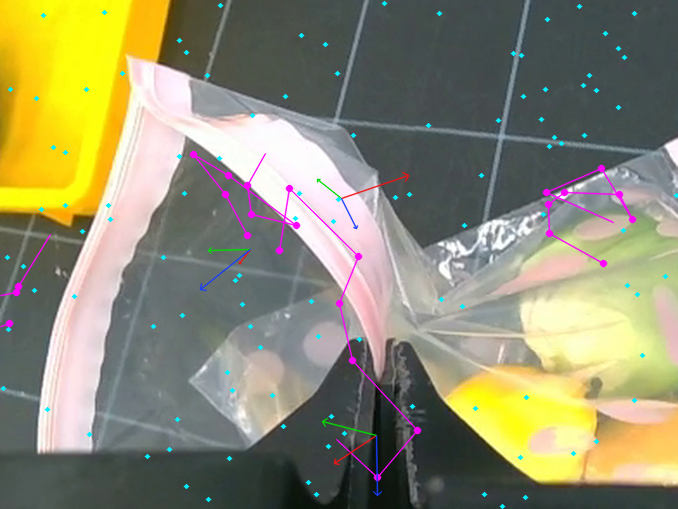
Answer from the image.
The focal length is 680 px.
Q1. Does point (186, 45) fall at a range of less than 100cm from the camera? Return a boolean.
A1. True

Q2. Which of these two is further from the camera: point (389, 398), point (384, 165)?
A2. point (384, 165)

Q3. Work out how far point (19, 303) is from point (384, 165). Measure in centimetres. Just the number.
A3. 26.9

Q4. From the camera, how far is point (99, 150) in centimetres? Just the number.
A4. 42.6

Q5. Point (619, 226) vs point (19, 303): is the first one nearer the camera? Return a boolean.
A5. True

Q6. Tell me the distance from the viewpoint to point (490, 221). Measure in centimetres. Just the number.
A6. 40.0

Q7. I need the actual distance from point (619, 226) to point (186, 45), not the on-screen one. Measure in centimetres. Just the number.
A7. 32.7

